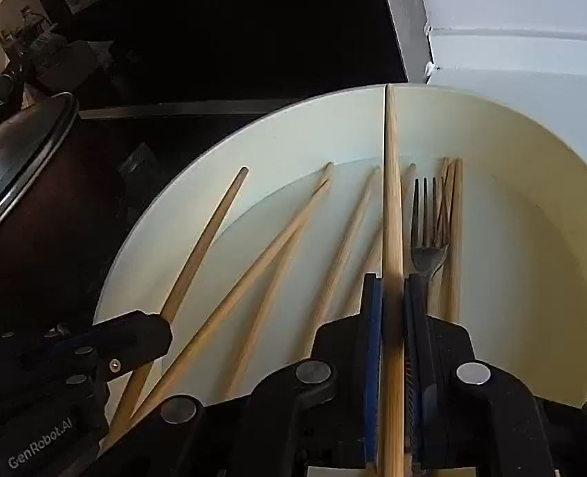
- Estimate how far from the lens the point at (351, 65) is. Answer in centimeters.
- Roughly 36.0 centimeters from the viewpoint.
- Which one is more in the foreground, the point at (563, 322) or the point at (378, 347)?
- The nearer one is the point at (378, 347).
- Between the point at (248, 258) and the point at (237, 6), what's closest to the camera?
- It's the point at (248, 258).
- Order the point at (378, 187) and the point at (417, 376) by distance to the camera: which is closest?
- The point at (417, 376) is closer to the camera.
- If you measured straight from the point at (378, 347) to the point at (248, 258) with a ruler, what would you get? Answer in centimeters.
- 20.8 centimeters or so.
